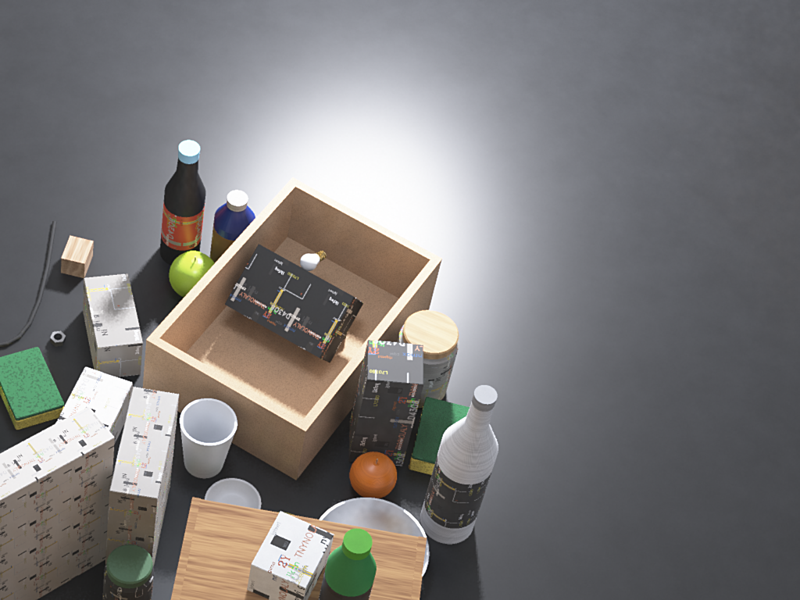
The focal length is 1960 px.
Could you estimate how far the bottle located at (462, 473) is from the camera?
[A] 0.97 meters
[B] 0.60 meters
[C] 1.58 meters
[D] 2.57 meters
D
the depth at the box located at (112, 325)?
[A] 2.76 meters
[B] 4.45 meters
A
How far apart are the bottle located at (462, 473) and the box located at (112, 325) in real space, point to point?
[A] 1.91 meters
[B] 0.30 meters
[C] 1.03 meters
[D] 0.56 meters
D
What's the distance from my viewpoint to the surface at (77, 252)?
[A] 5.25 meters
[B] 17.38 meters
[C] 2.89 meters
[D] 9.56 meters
C
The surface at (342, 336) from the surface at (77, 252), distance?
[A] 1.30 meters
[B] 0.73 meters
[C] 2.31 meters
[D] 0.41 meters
D
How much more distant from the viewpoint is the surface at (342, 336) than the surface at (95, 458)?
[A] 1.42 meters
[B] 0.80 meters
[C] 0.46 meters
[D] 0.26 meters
C
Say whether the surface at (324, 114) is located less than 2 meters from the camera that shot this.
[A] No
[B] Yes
A
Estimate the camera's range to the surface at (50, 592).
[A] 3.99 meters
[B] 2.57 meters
B
